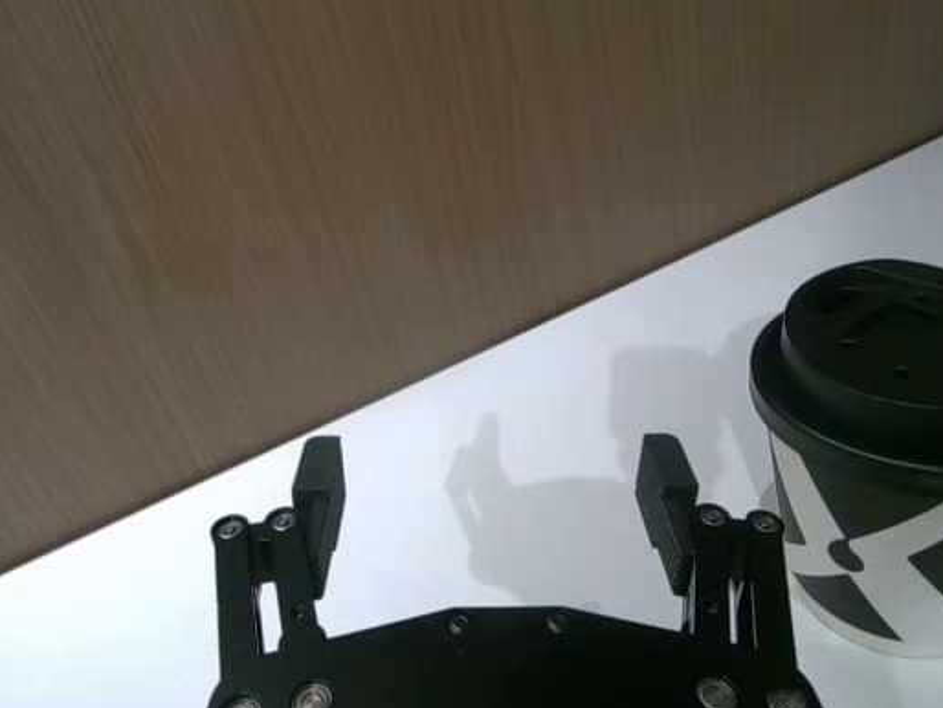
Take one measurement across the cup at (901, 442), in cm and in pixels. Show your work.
Actual span: about 12.4 cm
Opposite edges: (901, 261), (901, 655)
Apparent span = 655 - 261 = 394 px
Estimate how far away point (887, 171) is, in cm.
52.8
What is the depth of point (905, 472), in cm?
17.7
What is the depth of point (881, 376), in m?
0.187
